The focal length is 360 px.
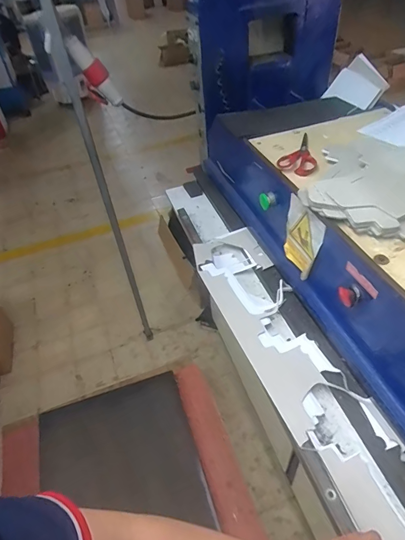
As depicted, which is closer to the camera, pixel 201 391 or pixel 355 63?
pixel 355 63

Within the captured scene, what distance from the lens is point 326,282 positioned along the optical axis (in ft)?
2.409

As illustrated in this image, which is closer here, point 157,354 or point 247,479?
point 247,479

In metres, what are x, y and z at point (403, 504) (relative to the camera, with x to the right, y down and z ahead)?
(0.318, 0.369, 0.567)

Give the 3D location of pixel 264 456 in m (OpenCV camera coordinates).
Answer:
(0.270, 0.807, 1.559)

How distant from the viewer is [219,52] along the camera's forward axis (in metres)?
1.020

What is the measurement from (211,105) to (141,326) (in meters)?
1.270

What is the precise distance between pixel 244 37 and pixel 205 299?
1.307m

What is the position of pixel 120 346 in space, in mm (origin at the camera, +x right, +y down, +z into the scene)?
(-449, 417, 1961)

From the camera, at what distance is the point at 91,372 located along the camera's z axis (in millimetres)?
1859

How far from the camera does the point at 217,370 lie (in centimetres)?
184.5

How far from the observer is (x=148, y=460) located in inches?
59.26

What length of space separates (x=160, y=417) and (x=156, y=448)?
120 millimetres

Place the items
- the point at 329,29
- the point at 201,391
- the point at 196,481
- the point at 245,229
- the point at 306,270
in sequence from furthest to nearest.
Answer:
the point at 201,391 → the point at 196,481 → the point at 329,29 → the point at 245,229 → the point at 306,270

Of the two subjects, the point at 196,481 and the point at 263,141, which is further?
the point at 196,481

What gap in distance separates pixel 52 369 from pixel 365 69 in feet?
6.166

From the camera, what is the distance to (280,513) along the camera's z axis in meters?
1.410

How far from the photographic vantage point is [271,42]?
1.148 meters

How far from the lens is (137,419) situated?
1.579 metres

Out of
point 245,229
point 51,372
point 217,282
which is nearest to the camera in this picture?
point 217,282

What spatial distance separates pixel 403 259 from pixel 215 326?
1431 mm

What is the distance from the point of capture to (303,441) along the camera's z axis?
62.1 cm

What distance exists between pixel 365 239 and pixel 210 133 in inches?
27.42
